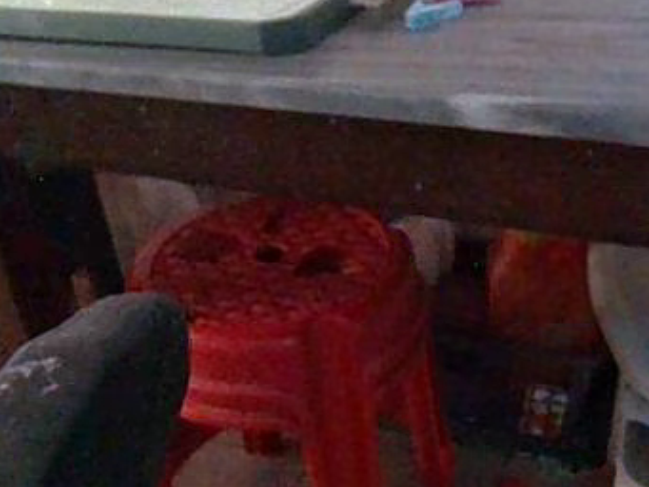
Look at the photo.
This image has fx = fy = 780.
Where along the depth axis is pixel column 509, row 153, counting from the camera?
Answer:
Around 430 mm.
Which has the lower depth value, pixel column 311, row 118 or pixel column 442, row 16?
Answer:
Pixel column 311, row 118.
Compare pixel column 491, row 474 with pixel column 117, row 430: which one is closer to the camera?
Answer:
Pixel column 117, row 430.
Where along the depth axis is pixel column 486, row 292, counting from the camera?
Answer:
Around 1039 mm.
